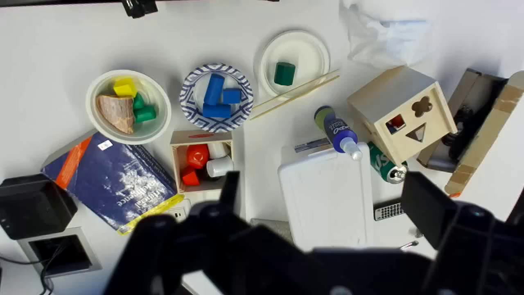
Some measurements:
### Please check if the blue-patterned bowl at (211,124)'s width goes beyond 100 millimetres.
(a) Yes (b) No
a

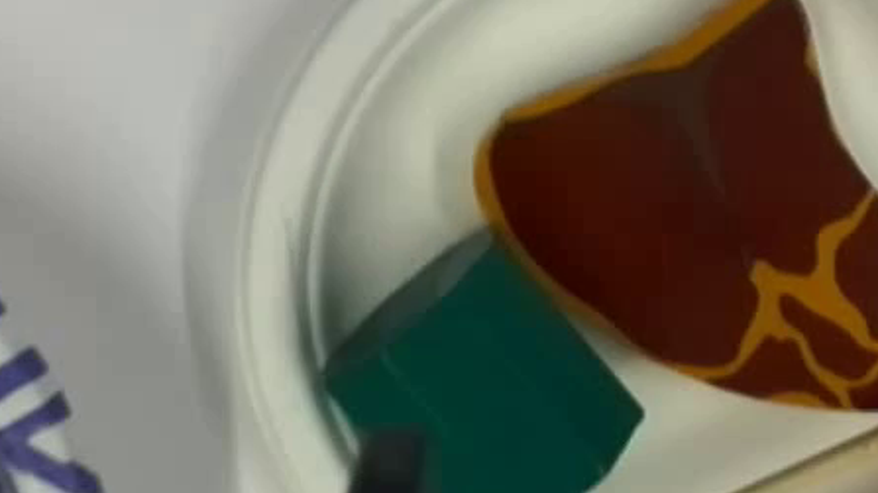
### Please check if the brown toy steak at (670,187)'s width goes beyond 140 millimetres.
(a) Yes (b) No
b

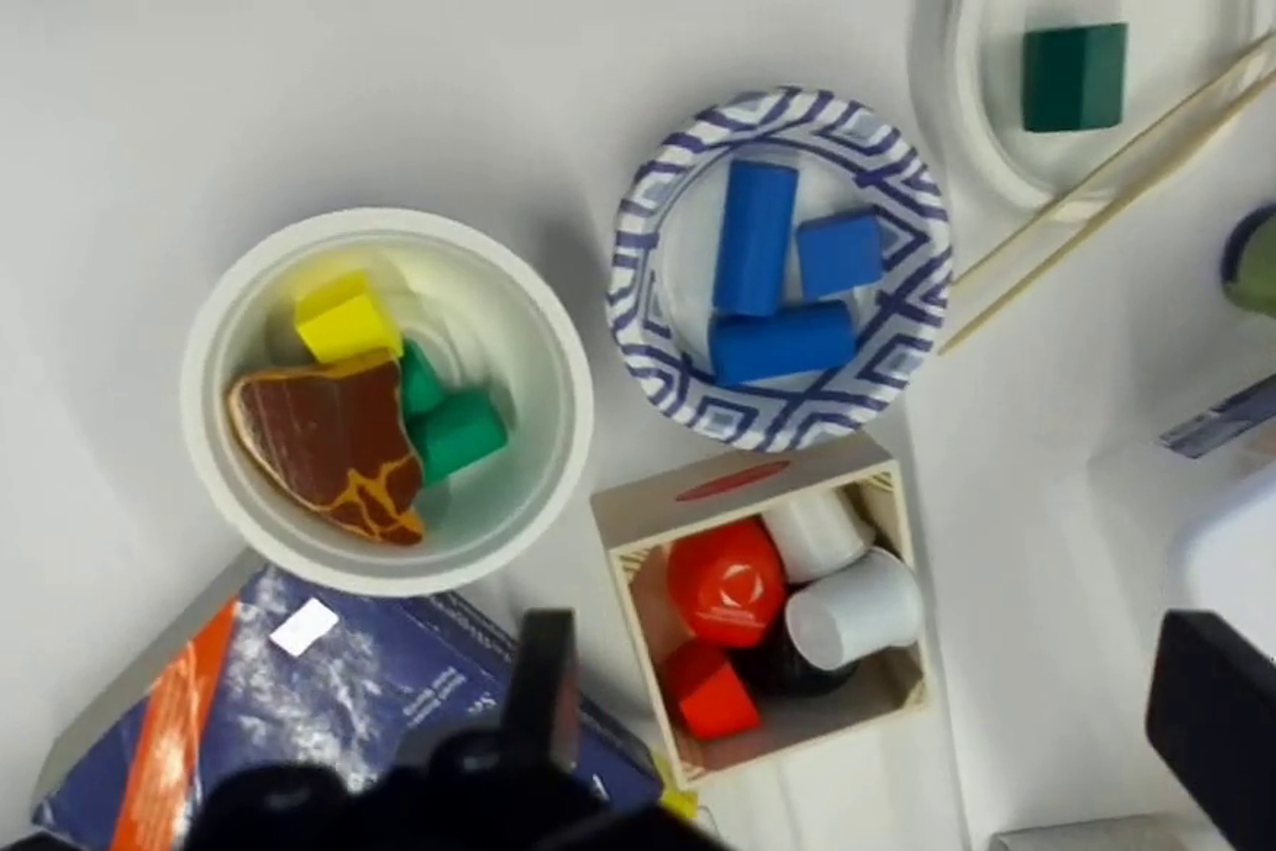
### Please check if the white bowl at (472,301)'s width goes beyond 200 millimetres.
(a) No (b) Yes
a

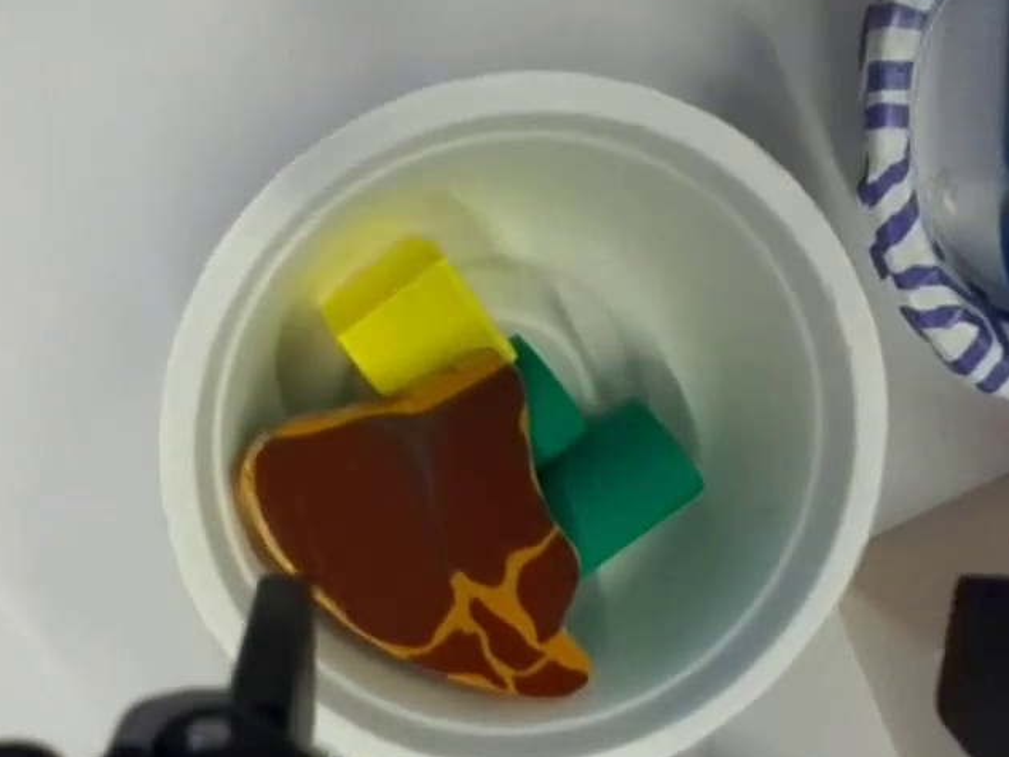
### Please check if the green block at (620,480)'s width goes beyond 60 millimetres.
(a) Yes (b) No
b

